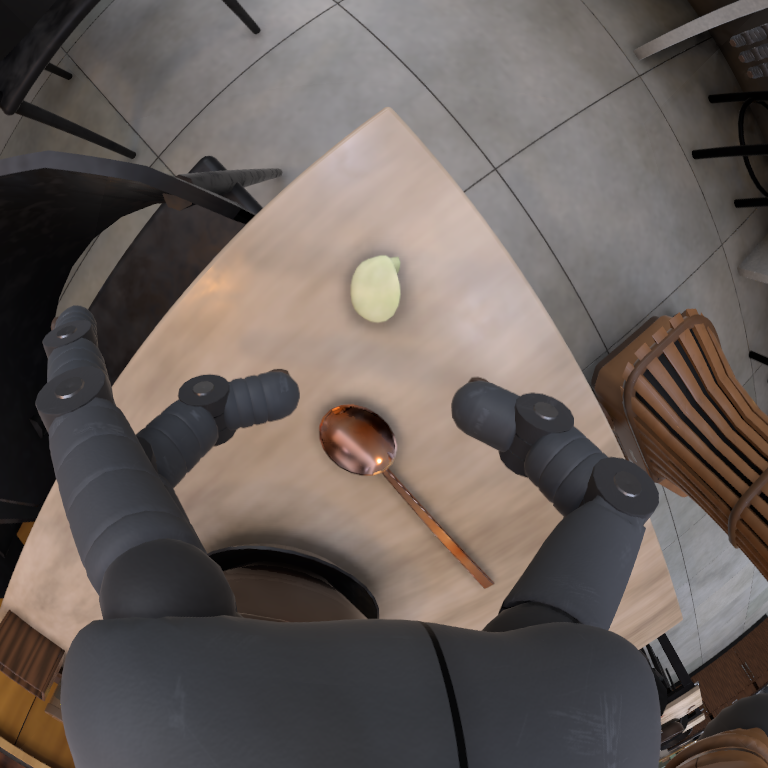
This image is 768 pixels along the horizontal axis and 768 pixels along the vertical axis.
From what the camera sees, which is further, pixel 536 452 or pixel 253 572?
pixel 253 572

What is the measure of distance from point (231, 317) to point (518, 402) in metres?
0.157

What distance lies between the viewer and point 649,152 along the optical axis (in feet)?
2.514

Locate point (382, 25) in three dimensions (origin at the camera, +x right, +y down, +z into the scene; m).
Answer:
(-0.004, -0.869, 0.647)

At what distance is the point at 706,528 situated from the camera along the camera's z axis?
4.523ft

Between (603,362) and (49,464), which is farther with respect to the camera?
(603,362)

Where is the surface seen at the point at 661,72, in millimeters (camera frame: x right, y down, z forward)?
(824, -925, 657)

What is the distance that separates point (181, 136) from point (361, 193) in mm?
909

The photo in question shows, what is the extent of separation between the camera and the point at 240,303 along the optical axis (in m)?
0.195

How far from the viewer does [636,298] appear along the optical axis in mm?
934

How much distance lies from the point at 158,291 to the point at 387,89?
0.702 metres

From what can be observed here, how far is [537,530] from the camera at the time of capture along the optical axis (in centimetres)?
26.9

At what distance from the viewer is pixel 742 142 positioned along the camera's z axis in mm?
563

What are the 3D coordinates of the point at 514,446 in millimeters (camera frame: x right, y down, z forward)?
(39, 19, 110)

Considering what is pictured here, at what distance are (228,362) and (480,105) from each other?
904mm

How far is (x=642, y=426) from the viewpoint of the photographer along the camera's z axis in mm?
762

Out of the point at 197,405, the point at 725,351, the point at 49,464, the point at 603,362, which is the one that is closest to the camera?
the point at 197,405

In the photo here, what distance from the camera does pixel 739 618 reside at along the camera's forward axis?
6.908ft

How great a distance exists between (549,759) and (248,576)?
0.794 feet

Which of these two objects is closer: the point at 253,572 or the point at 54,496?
the point at 253,572

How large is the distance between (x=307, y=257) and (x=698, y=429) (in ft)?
3.010

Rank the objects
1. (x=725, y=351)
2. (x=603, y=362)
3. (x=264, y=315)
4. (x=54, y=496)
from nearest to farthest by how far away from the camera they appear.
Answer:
(x=264, y=315) → (x=54, y=496) → (x=603, y=362) → (x=725, y=351)

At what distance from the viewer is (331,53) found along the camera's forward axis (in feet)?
2.216
